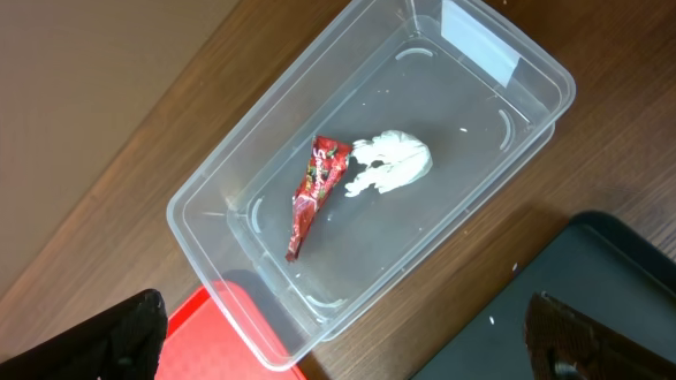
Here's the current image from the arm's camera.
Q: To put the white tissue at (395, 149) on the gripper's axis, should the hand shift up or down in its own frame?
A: Down.
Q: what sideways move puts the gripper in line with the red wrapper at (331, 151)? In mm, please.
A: Left by 16 mm.
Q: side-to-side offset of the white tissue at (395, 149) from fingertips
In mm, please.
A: Right by 47 mm.
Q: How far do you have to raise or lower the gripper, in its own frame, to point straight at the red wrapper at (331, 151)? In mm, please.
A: Down by 70 mm.
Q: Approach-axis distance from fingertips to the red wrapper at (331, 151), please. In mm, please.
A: ~288 mm.
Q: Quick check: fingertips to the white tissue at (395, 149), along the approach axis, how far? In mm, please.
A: ~262 mm.
